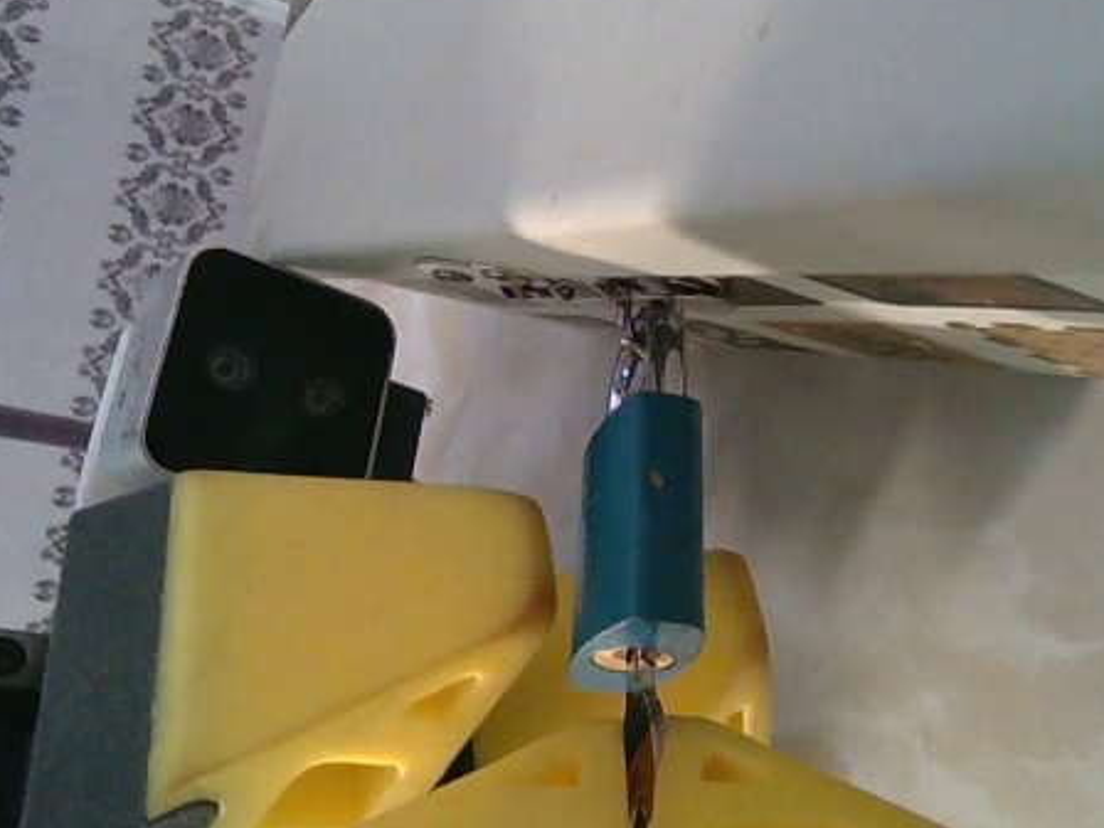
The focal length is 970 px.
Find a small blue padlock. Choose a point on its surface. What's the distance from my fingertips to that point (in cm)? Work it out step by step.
Where the fingertips would meet: at (628, 773), depth ≈ 9.3 cm
Small blue padlock: at (639, 587), depth ≈ 8.7 cm
Ahead = object depth − fingertip depth = 8.7 − 9.3 = -0.6 cm
Right of the fingertips ≈ 0.1 cm
Down from the fingertips ≈ -1.9 cm
Straight-line distance = √(ahead² + right² + down²) = √((-0.6)² + 0.1² + (-1.9)²) = 2.0 cm
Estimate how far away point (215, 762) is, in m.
0.083
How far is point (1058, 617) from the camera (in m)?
0.120
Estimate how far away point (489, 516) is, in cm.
9.6
